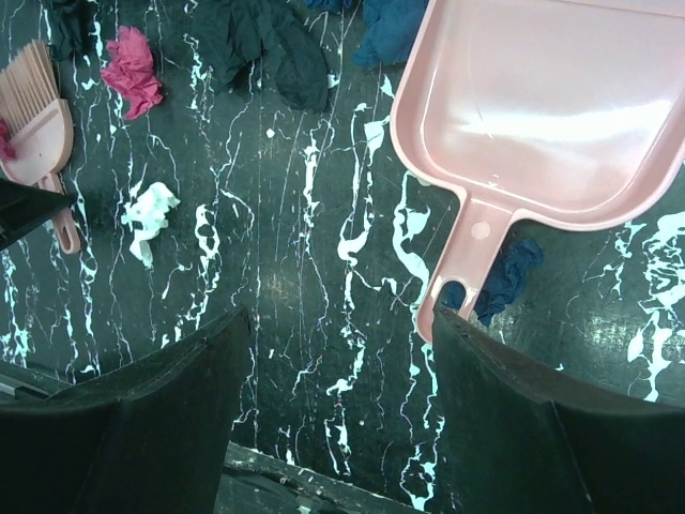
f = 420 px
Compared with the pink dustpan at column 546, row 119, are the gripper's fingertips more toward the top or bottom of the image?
bottom
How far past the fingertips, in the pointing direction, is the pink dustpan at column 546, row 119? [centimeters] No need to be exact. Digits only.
12
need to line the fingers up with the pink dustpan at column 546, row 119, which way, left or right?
right
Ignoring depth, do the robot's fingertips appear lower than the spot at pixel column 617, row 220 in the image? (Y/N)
Y
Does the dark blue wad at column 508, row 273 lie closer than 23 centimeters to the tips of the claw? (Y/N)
Y
